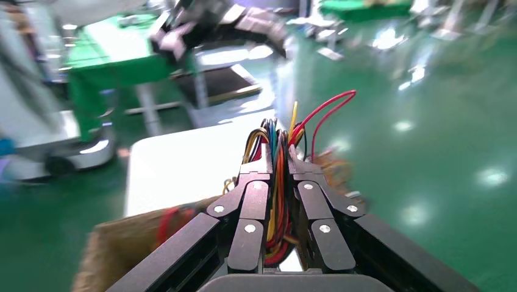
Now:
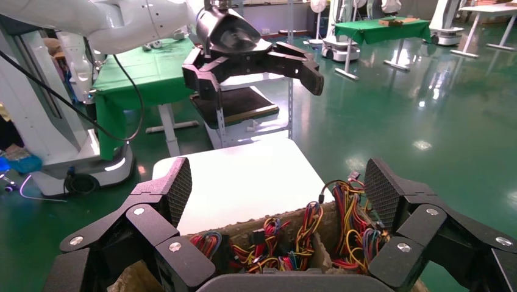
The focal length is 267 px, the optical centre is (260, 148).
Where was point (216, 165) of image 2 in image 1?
[197, 144]
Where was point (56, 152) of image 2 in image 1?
[30, 135]
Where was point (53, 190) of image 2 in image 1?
[31, 173]
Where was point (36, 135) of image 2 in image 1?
[7, 117]
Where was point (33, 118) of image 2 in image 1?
[2, 98]
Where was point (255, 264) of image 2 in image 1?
hidden
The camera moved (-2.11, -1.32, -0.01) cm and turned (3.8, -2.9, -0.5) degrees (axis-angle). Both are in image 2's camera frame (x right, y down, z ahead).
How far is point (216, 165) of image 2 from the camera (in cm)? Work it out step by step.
Match in image 1: (197, 144)
Lens distortion: small
Corrected for the turn = (197, 144) rotated by (-3.8, 2.9, 0.5) degrees = (211, 161)
Shift in x = 211 − 216 = -5 px, too small to triangulate
Depth by eye ≈ 100.8 cm
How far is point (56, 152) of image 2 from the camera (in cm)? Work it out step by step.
Match in image 1: (30, 135)
Lens distortion: small
Corrected for the turn = (30, 135) rotated by (-3.8, 2.9, 0.5) degrees = (53, 151)
Shift in x = 53 − 56 = -3 px, too small to triangulate
Depth by eye ≈ 171.3 cm
